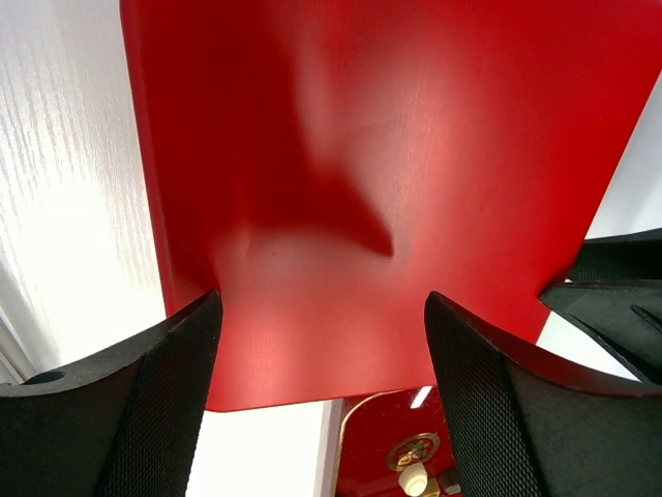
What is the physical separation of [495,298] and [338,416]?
0.587 ft

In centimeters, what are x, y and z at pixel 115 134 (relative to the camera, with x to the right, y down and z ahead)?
(-9.1, -4.9, 16.9)

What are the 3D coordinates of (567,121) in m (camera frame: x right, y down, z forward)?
(0.088, -0.048, 0.150)

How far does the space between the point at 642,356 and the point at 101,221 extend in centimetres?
25.8

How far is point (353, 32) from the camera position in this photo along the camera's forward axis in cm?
11.7

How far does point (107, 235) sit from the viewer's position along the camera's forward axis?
19.0cm

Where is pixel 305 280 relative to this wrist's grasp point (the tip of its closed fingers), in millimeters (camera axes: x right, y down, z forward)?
(-7, -7, 9)

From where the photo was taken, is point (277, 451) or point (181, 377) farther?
point (277, 451)

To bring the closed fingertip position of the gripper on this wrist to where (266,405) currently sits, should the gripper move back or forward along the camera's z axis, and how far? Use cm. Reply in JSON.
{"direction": "forward", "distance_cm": 4.0}

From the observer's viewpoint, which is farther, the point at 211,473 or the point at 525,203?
the point at 211,473

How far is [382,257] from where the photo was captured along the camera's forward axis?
161 mm

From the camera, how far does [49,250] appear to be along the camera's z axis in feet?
0.608

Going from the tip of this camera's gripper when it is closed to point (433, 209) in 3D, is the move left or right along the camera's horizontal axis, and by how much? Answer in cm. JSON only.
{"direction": "right", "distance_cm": 4.2}

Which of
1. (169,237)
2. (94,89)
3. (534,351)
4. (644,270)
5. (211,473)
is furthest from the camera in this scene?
(211,473)

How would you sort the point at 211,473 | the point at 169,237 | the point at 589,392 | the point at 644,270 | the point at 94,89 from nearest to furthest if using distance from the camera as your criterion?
1. the point at 589,392
2. the point at 169,237
3. the point at 94,89
4. the point at 644,270
5. the point at 211,473

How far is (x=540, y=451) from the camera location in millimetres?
68

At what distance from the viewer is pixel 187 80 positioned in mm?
115

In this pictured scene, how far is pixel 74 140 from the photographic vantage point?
0.166 metres

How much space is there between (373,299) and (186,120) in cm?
9.9

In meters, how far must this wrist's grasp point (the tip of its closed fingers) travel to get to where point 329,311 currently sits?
0.021

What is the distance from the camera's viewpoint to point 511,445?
0.257 feet

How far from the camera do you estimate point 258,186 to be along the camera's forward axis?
13.5cm

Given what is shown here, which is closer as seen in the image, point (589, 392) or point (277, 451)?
point (589, 392)

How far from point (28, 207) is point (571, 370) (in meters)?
0.206

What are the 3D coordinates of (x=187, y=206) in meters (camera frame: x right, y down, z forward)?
(-0.047, -0.015, 0.133)

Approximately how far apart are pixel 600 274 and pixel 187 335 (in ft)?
0.664

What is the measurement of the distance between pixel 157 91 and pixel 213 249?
2.10 inches
